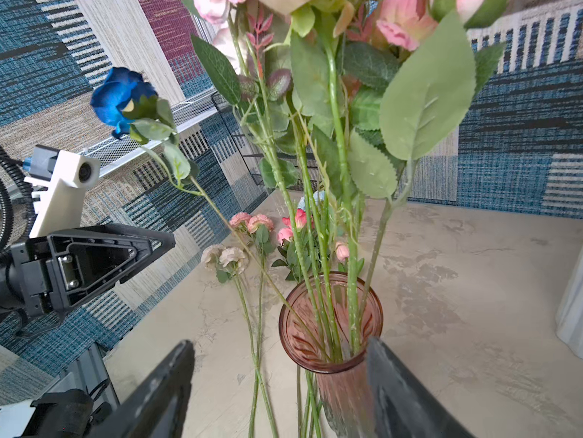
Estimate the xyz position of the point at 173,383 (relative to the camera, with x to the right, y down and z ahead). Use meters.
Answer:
(-0.038, 0.048, 0.076)

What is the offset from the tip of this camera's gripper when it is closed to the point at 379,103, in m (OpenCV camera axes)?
(0.062, -0.122, 0.072)

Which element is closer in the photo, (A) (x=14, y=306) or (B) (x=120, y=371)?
(A) (x=14, y=306)

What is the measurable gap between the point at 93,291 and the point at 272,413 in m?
0.319

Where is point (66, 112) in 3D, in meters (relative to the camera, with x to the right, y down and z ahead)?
(-0.524, -0.230, 0.543)

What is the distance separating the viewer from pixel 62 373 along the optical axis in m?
0.604

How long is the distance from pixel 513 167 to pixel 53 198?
0.730 metres

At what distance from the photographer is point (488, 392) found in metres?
0.332

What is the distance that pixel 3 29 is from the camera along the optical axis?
456 millimetres

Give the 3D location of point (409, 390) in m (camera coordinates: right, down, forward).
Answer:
(0.033, 0.045, 0.071)

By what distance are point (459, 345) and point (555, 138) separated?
375 millimetres

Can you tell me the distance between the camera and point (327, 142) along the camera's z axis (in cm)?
18.3

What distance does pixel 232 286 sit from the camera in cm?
64.1

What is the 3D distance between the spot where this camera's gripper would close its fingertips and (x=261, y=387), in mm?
400

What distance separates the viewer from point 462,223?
21.62 inches

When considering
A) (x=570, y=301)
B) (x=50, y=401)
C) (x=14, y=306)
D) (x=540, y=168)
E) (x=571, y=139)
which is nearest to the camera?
(x=14, y=306)

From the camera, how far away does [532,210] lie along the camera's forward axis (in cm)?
52.3

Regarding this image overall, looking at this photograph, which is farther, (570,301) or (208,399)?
(208,399)

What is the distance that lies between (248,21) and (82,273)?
0.824 feet

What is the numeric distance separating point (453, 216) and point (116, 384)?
827 millimetres

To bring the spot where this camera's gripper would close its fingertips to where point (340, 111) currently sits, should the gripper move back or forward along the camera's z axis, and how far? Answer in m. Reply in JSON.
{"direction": "forward", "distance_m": 0.074}

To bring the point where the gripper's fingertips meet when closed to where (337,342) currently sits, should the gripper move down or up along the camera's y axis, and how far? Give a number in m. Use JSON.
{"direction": "down", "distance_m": 0.068}

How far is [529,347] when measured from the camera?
353 mm

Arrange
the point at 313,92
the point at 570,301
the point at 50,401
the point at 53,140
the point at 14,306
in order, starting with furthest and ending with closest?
the point at 53,140 > the point at 50,401 > the point at 570,301 > the point at 14,306 > the point at 313,92

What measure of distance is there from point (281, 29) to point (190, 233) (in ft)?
2.451

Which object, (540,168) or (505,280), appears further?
(540,168)

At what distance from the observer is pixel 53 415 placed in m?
0.345
